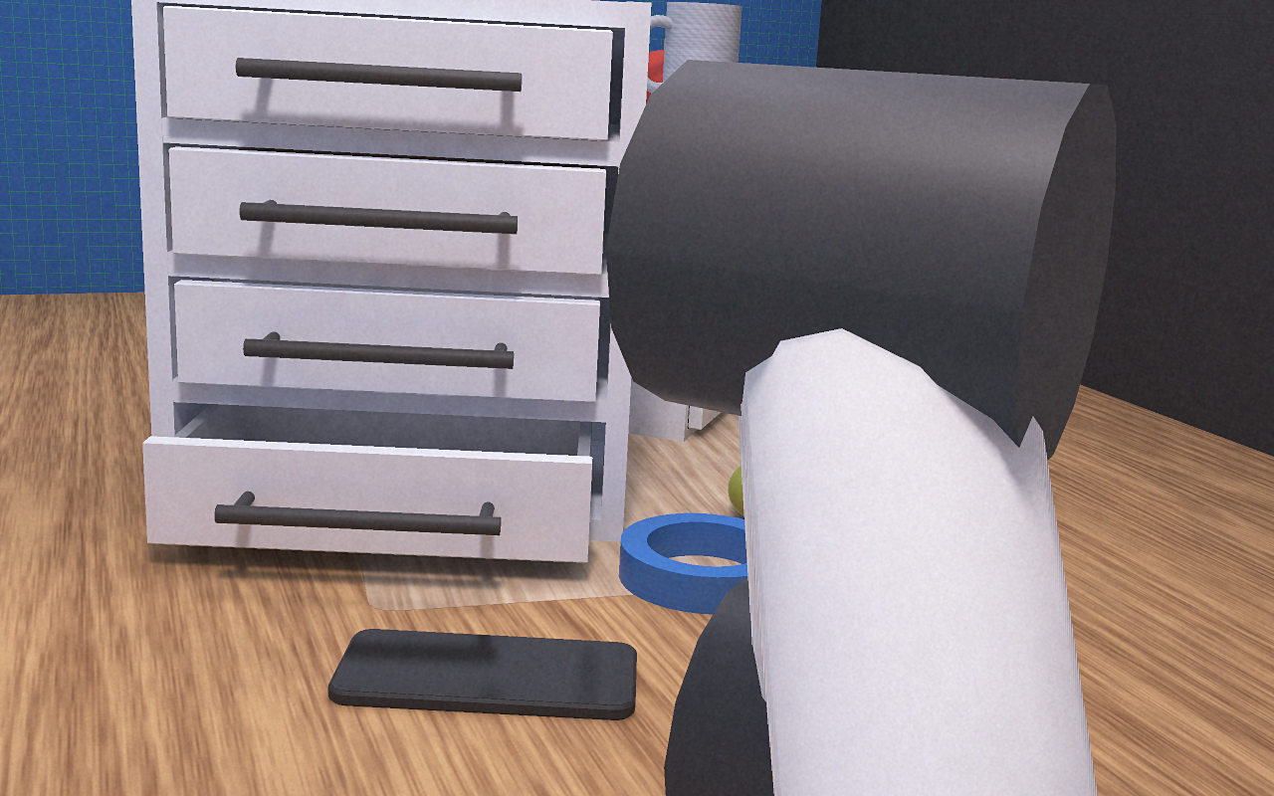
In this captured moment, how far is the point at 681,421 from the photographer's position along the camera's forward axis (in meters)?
1.116

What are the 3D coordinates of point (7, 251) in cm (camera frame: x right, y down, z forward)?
(-74.4, -17.4, 154.1)

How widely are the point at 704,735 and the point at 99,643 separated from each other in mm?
447

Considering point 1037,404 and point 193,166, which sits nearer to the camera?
point 1037,404

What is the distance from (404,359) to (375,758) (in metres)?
0.275

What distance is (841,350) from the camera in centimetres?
28.3

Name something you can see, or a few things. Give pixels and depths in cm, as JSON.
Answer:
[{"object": "phone", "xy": [487, 675], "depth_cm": 67.6}]

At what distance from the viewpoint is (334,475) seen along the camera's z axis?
0.788 metres

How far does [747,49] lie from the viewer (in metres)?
1.830

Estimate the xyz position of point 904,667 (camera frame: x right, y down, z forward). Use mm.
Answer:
(54, 54, 263)

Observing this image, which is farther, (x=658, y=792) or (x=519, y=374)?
(x=519, y=374)

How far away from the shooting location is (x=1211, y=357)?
1234mm

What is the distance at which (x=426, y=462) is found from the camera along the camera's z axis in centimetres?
78.7

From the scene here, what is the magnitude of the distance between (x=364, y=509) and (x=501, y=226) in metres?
0.191

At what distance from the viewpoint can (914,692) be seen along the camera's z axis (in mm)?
262

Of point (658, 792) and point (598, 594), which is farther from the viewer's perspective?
point (598, 594)

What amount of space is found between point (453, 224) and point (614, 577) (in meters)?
0.243

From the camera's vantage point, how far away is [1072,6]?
4.539 feet
